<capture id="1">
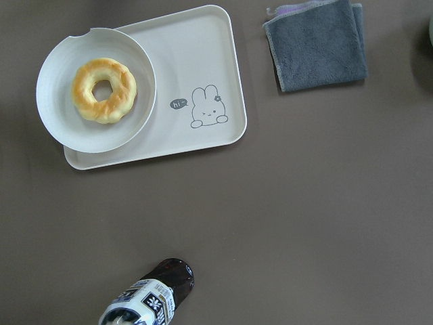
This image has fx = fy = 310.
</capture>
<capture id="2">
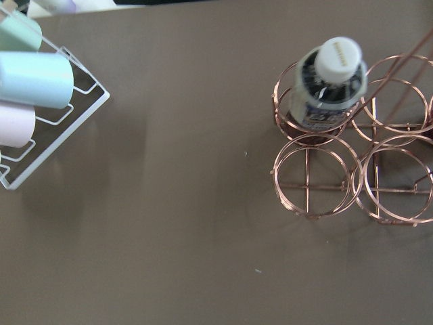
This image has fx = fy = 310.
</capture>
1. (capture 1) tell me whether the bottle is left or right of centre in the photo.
Left
